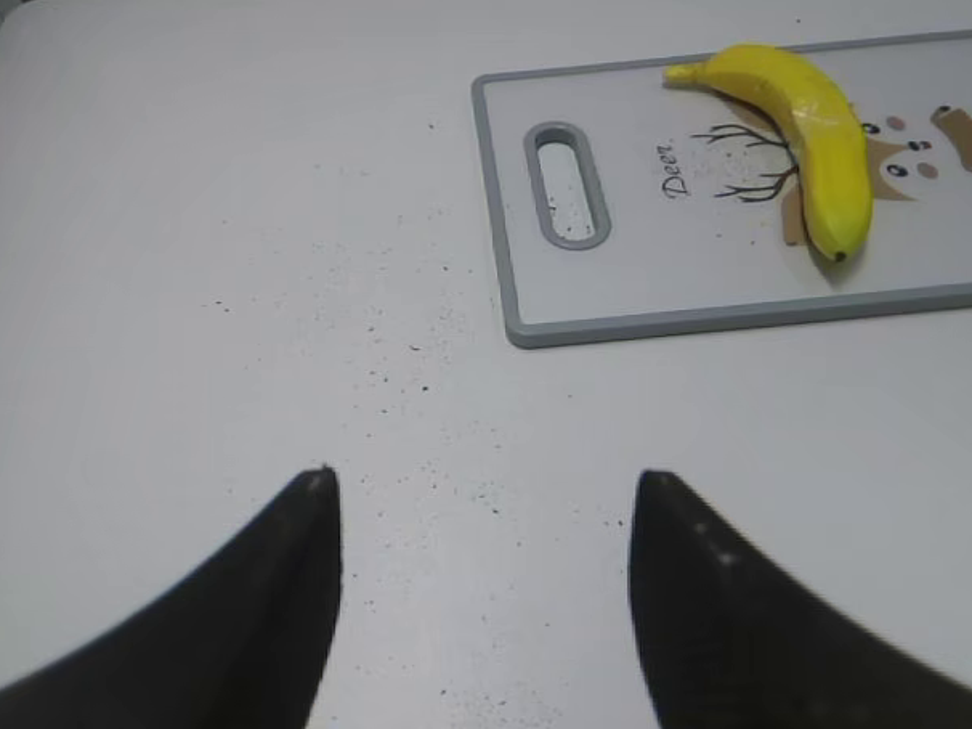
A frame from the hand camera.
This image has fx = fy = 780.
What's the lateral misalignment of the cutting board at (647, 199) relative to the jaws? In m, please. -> right by 0.098 m
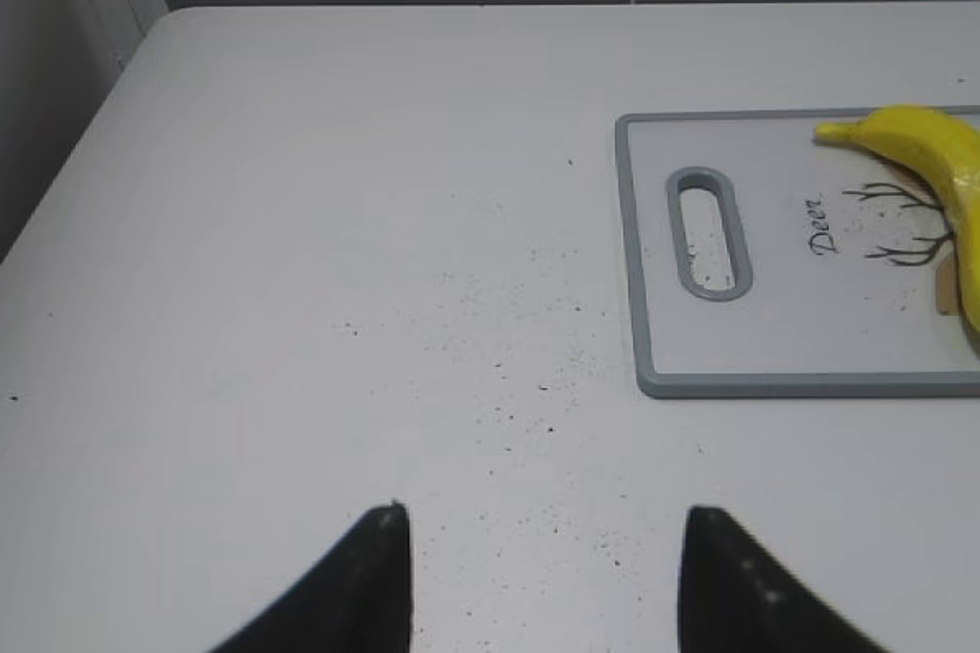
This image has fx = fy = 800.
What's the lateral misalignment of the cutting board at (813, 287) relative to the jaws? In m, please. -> right by 0.149 m
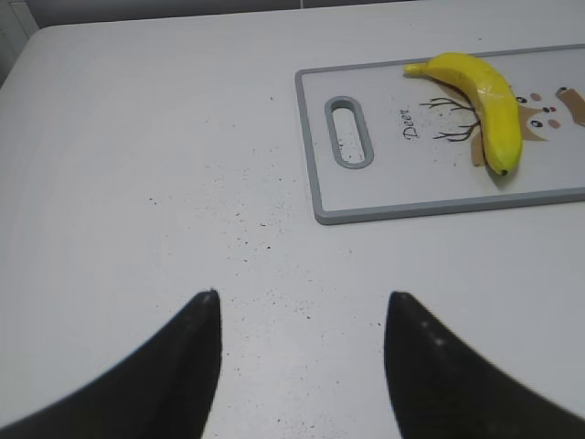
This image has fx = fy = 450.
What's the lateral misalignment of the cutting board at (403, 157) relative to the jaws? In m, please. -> right by 0.104 m
